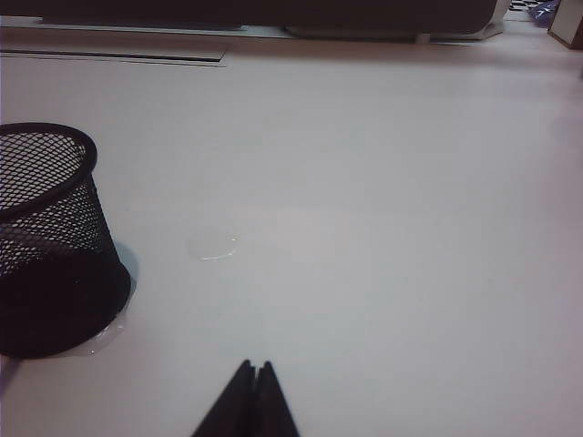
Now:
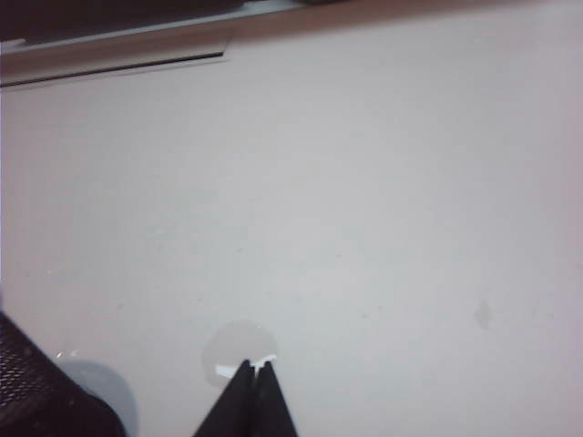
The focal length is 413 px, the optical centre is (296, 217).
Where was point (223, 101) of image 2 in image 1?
[217, 95]
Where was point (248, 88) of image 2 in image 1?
[237, 90]
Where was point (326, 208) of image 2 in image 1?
[285, 175]
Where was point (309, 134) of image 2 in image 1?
[280, 128]
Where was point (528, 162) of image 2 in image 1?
[426, 167]
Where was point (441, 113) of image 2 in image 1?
[377, 129]
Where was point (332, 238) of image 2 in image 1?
[286, 193]
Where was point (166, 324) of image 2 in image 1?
[163, 226]
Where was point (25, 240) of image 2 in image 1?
hidden
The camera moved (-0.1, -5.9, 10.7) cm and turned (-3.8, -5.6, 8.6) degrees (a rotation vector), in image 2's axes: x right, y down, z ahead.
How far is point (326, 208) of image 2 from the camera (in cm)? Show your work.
Same point in image 1: (285, 175)
Lens distortion: small
Without the rotation = (285, 175) rotated by (3.8, 5.6, -8.6) degrees = (317, 146)
Disparity in y = 146 - 208 = -62 px
Pixels from centre = 146 - 217 = -71 px
Depth = (focal length × move down - pixels from centre × move ahead) / disparity = (413 × (-5.9) - (-71) × 10.7) / (-62) = (-2436.7 - (-759.7)) / (-62) = -1677 / (-62) = 27.0 cm
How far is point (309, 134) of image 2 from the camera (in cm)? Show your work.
Same point in image 1: (280, 128)
Lens distortion: small
Without the rotation = (280, 128) rotated by (3.8, 5.6, -8.6) degrees = (305, 99)
Disparity in y = 99 - 134 = -35 px
Pixels from centre = 99 - 217 = -118 px
Depth = (focal length × move down - pixels from centre × move ahead) / disparity = (413 × (-5.9) - (-118) × 10.7) / (-35) = (-2436.7 - (-1262.6)) / (-35) = -1174.1 / (-35) = 33.5 cm
